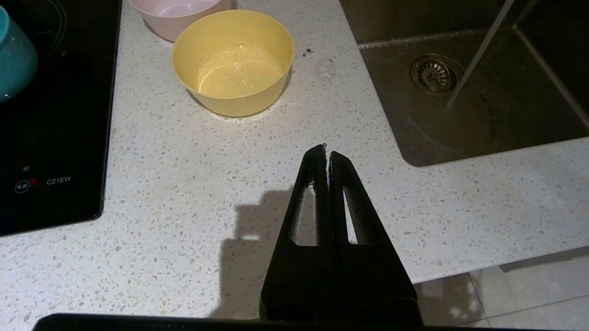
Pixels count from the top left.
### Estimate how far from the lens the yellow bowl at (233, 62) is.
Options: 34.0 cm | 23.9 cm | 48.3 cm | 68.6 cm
34.0 cm

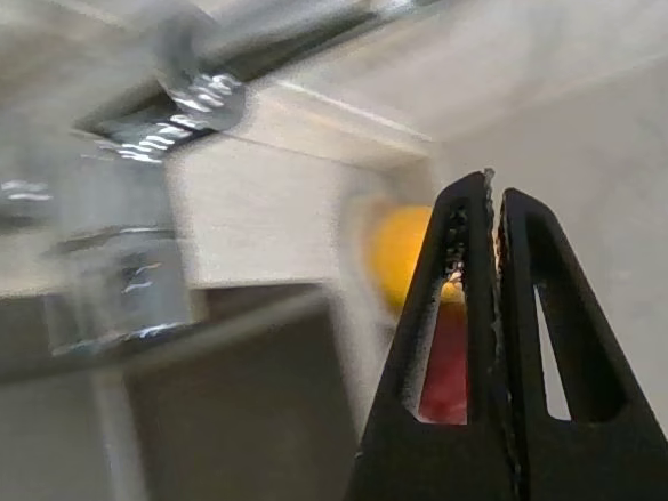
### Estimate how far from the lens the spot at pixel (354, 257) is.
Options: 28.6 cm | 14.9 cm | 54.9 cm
54.9 cm

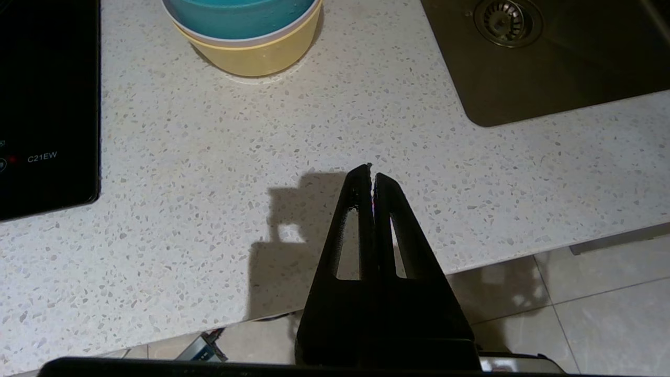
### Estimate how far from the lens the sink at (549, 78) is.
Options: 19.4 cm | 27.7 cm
27.7 cm

